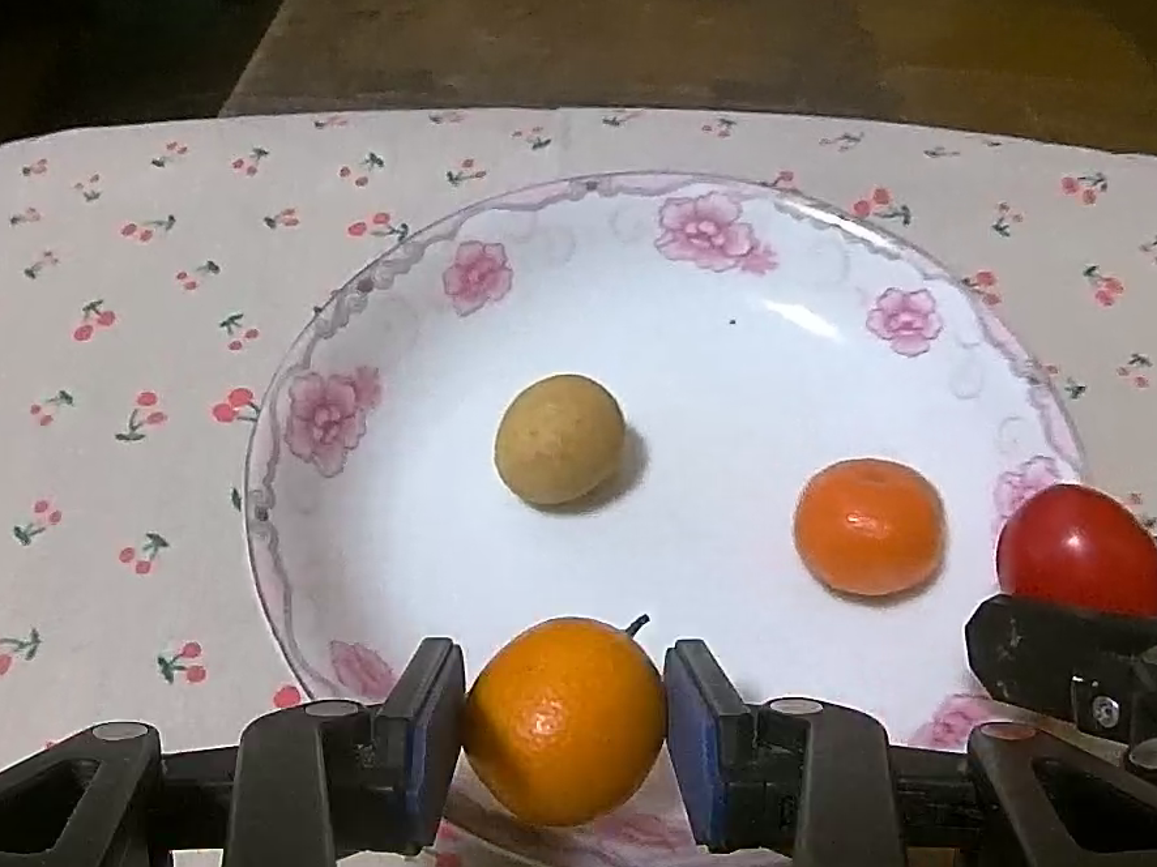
farther from camera: the small round tan fruit at x=562, y=434 or the white floral-rimmed plate at x=765, y=340?
a) the white floral-rimmed plate
b) the small round tan fruit
a
Do you know how wide the small round tan fruit at x=562, y=434 is?
a) 1.9 cm
b) 2.9 cm
c) 4.5 cm
d) 1.2 cm
b
What is the distance between the small round tan fruit at x=562, y=434 and the white floral-rimmed plate at x=765, y=340, measured point to point?
a) 2.8 cm
b) 4.6 cm
c) 1.7 cm
d) 7.6 cm
d
